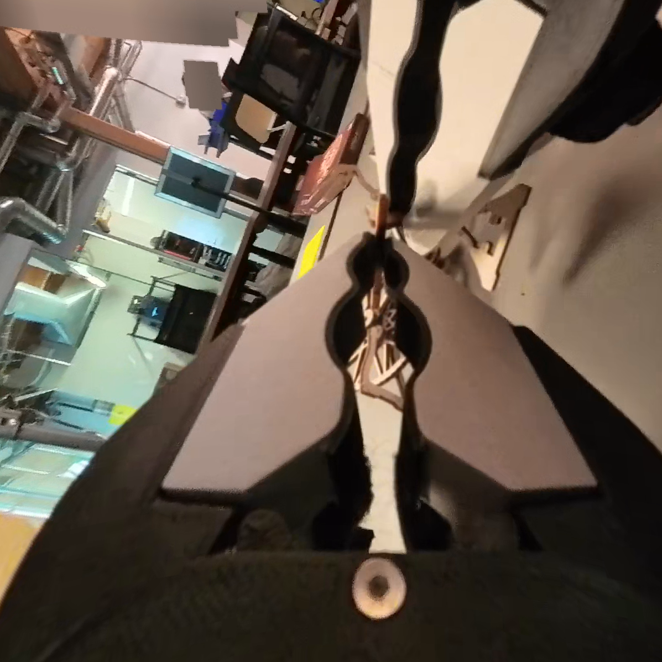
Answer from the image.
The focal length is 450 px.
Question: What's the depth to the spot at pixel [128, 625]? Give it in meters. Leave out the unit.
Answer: 0.054

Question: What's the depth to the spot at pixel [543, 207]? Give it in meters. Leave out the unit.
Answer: 0.167

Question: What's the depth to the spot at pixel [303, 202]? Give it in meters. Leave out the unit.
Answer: 0.674

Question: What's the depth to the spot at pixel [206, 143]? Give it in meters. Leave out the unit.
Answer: 4.528

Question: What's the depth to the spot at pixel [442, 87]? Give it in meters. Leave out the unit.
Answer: 0.109

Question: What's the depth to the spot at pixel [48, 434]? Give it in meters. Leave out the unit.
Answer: 0.700

